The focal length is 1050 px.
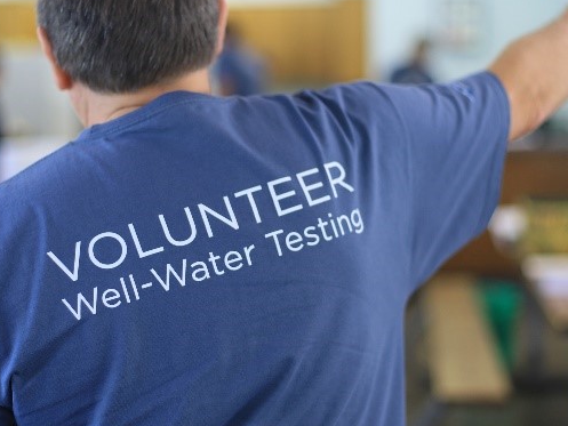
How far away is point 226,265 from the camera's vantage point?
45.6 inches

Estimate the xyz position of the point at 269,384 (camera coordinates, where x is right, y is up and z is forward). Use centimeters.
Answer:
(-2, -19, 117)

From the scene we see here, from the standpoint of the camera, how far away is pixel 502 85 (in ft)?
4.82

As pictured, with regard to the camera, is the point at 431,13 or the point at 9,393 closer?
the point at 9,393

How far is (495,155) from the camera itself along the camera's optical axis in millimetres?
1445

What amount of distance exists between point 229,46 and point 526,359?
11.4 feet

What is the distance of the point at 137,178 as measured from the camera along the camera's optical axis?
1.15 m

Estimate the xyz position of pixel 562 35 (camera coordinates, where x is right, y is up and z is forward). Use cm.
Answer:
(40, 25, 152)

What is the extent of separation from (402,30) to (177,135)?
9.02 meters

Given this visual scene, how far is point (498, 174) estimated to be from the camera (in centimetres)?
146

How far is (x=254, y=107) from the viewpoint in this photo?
1.26m

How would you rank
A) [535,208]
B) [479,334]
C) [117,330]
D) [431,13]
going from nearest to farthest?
[117,330] → [535,208] → [479,334] → [431,13]

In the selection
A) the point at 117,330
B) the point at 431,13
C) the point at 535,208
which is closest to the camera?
the point at 117,330

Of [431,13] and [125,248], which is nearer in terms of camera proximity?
[125,248]

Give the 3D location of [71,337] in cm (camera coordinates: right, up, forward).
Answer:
(-23, -13, 112)

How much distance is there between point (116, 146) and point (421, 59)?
738 cm

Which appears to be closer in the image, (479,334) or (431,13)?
(479,334)

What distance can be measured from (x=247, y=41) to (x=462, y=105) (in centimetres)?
960

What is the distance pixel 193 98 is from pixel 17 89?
8.28m

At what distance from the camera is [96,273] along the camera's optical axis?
1.13 metres

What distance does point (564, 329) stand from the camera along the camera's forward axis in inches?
114

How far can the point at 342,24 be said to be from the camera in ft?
35.9

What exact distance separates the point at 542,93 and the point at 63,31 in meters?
0.69
